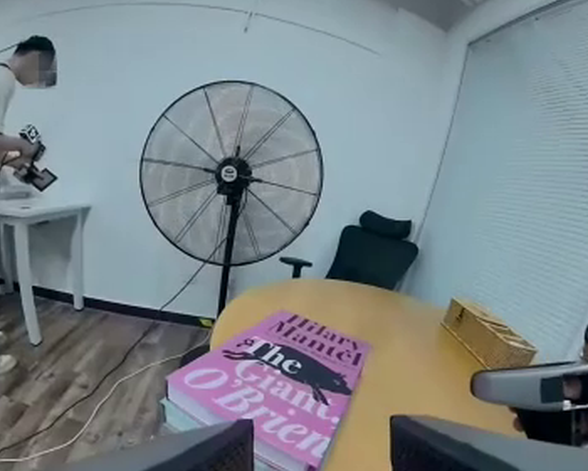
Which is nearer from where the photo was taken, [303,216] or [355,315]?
[355,315]

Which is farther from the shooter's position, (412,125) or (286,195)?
(412,125)

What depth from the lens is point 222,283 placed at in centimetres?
120.3

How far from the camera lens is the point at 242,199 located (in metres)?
1.127

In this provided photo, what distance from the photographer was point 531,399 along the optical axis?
0.371 ft

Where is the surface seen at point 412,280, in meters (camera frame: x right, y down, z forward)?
(0.717, 0.250, 1.424)

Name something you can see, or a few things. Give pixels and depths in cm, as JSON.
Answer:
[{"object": "pink paperback", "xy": [278, 375], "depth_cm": 23.8}]

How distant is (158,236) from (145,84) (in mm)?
931

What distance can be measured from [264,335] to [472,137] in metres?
1.487

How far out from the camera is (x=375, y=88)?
1.537 meters

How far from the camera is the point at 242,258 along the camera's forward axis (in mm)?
1135

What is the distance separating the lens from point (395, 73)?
60.25 inches

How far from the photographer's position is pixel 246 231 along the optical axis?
112.8 cm

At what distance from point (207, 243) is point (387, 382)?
3.138ft

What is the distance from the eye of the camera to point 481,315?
1.859 feet

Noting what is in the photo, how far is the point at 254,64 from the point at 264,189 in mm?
920

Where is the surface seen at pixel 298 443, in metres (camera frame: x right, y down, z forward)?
(0.000, 0.161, 0.157)

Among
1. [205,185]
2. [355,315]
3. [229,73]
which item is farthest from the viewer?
[229,73]
